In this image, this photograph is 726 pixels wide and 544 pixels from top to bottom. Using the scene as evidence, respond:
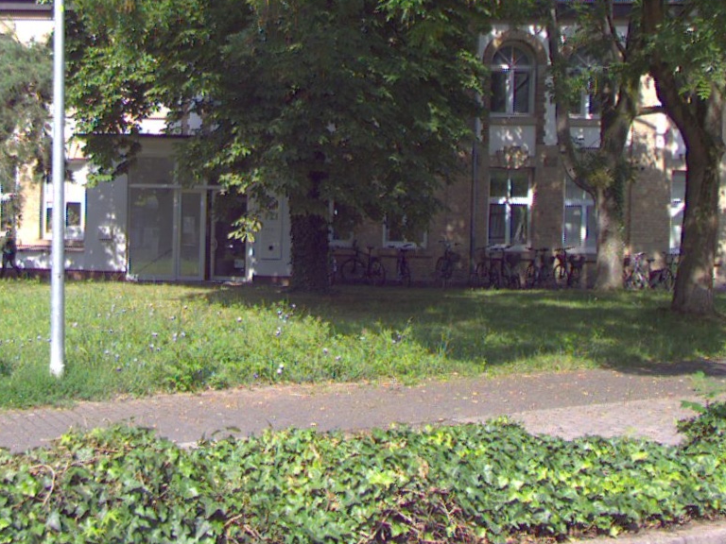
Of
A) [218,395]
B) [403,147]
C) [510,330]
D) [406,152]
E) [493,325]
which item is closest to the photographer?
[218,395]

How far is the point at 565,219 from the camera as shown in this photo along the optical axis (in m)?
28.0

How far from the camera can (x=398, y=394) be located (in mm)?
8125

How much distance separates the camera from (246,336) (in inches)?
377

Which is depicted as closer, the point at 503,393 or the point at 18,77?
the point at 503,393

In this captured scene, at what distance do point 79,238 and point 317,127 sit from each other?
585 inches

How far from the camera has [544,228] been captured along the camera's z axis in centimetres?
2796

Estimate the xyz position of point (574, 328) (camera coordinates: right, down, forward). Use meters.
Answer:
(2.76, 0.72, 13.39)

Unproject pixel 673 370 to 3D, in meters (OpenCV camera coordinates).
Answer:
(3.05, 0.94, 10.24)

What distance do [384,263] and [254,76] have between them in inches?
563

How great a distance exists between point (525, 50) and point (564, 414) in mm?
21927

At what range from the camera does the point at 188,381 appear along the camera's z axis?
8.09 meters

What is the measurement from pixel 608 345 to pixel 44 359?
6465 millimetres

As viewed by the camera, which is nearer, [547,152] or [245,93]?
[245,93]

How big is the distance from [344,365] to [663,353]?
420 centimetres

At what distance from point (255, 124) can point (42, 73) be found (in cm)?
691

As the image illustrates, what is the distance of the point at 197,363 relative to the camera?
335 inches

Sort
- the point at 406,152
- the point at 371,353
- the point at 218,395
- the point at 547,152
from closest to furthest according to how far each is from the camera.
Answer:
1. the point at 218,395
2. the point at 371,353
3. the point at 406,152
4. the point at 547,152

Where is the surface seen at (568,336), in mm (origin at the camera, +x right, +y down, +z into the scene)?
(2301, 709, 11521)

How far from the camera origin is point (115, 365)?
26.1 ft

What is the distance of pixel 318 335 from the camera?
10034mm

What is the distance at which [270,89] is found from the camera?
1369 cm

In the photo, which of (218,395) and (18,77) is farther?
(18,77)
